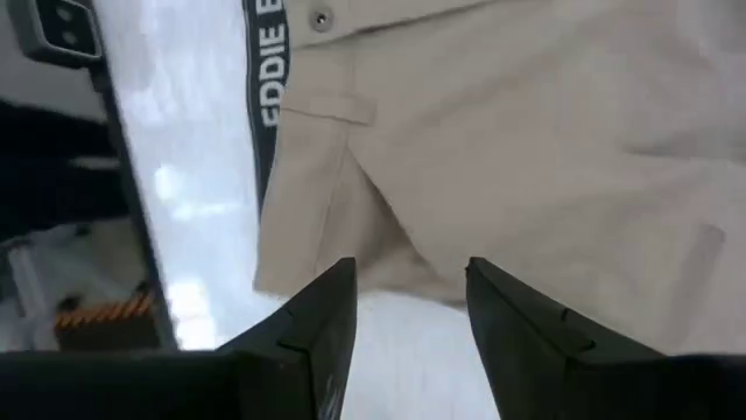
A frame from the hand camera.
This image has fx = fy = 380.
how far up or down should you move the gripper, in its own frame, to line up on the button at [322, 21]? up by 8.8 cm
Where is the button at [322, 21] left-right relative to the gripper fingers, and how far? left by 4.8 cm
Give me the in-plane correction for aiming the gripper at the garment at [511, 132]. right by 7.7 cm / up by 1.8 cm
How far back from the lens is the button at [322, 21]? 26.8 cm
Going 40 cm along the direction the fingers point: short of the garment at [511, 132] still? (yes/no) no
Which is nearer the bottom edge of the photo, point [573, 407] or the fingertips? point [573, 407]
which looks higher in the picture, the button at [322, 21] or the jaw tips the button at [322, 21]
